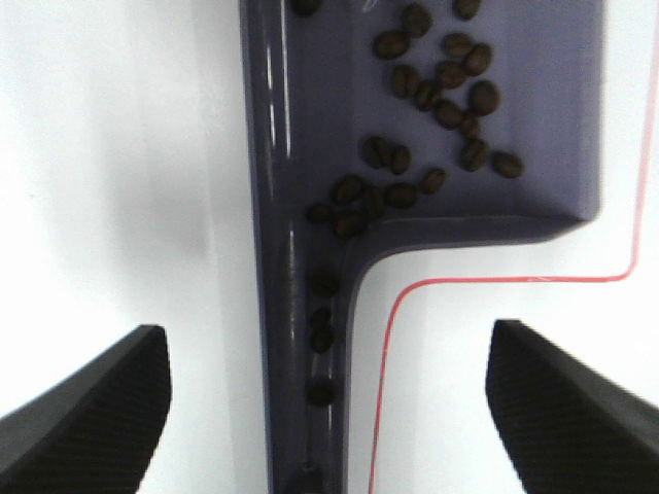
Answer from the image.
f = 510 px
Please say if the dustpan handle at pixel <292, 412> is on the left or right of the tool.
left

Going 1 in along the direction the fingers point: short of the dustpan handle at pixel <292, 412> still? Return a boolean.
True

